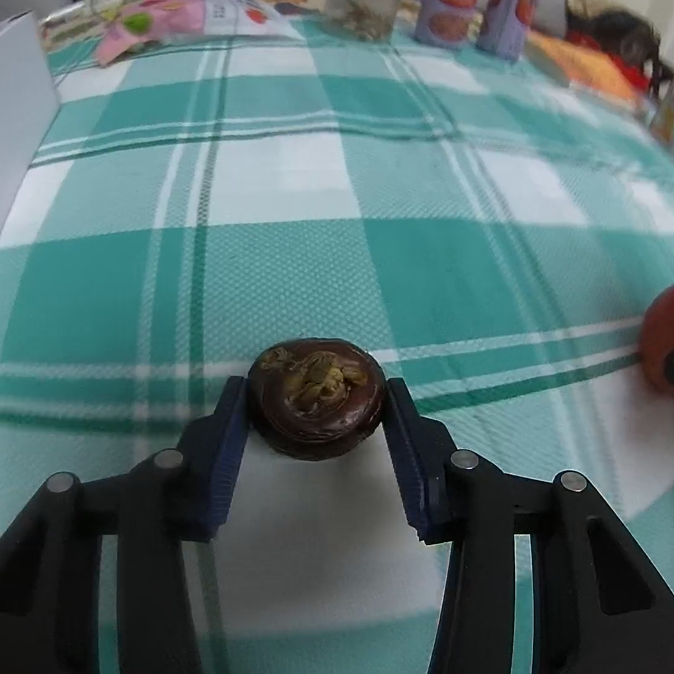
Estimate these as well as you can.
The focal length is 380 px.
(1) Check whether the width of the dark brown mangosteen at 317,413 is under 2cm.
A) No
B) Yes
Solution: A)
